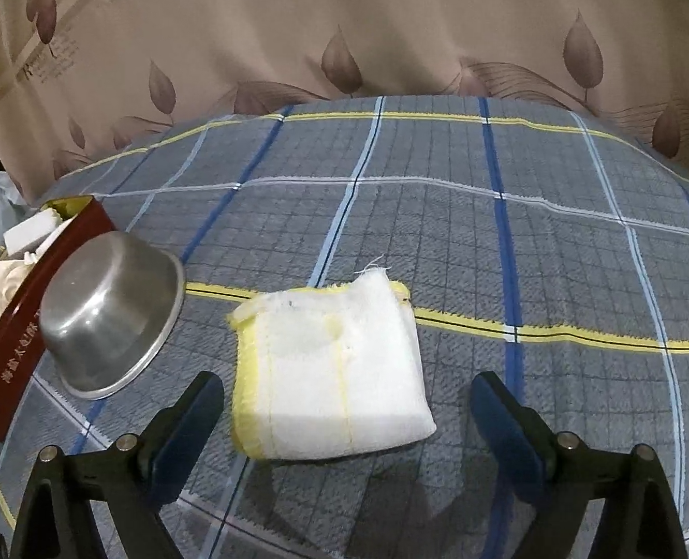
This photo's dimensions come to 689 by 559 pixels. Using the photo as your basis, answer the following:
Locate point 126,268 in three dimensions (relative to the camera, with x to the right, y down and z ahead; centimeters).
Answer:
(-12.6, -0.7, 15.4)

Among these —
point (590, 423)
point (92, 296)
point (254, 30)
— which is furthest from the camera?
point (254, 30)

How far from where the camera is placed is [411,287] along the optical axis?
159mm

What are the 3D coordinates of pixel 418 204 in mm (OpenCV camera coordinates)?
(48, -49, 200)

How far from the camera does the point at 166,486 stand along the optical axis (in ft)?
0.190

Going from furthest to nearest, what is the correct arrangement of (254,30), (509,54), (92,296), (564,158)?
(254,30), (509,54), (564,158), (92,296)

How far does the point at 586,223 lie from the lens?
0.559 ft

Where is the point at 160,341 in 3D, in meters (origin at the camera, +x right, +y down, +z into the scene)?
(-0.106, 0.035, 0.160)

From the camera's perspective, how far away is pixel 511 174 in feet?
0.690

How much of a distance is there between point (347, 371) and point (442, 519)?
67mm

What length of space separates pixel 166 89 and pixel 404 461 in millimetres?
504

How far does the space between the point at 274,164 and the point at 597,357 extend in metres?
0.274

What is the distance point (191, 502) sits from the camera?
0.329ft

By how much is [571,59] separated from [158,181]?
0.477 metres

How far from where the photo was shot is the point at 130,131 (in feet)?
1.351

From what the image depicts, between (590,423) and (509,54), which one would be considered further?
(509,54)

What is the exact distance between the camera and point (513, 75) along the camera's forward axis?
0.841ft

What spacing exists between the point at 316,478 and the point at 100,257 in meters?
0.173

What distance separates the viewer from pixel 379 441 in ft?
0.318

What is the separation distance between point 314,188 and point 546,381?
19.5 cm

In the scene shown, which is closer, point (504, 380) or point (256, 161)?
point (504, 380)

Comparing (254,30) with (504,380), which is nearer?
(504,380)

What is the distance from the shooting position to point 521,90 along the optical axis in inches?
10.45
